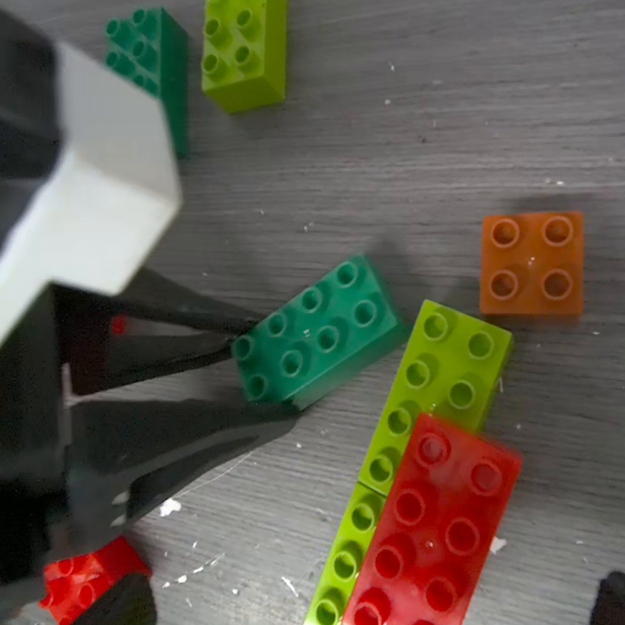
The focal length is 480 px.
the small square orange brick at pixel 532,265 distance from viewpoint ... 15.7 cm.
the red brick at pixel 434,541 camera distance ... 13.3 cm.
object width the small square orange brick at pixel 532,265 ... 3.2 cm.
